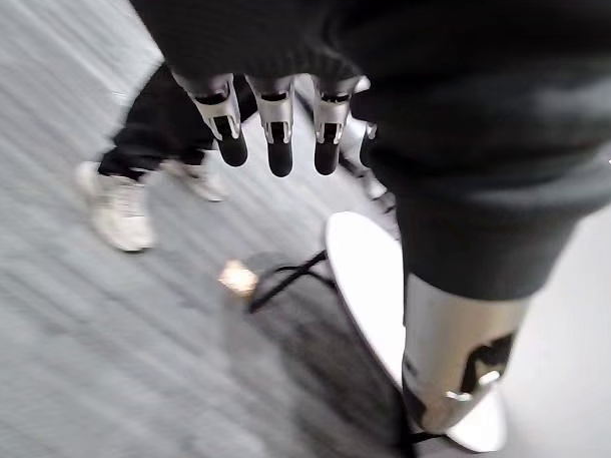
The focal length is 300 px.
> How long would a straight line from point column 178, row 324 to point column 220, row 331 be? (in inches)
The actual distance between point column 178, row 324 and point column 220, row 331 is close to 4.6 in.
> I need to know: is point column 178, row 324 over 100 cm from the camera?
No
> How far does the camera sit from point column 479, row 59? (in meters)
Seen from the camera, point column 479, row 59 lies at a depth of 0.064 m.
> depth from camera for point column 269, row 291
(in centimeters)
The range from the camera to point column 269, row 291 is 98.0 cm.
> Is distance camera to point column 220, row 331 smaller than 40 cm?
No
